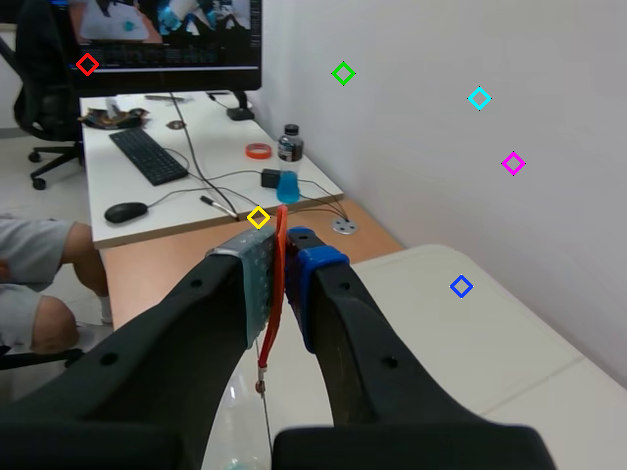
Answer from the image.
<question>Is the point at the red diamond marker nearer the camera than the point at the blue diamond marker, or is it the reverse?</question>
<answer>the point at the blue diamond marker</answer>
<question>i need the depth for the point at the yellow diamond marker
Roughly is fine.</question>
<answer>105 cm</answer>
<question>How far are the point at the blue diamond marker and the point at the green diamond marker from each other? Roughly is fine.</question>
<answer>73 cm</answer>
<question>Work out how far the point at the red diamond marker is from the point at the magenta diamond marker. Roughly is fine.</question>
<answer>121 cm</answer>
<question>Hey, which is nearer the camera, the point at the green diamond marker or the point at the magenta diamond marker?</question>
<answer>the point at the magenta diamond marker</answer>
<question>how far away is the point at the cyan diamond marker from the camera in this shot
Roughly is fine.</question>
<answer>70 cm</answer>
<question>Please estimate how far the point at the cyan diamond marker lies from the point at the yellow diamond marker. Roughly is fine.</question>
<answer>61 cm</answer>
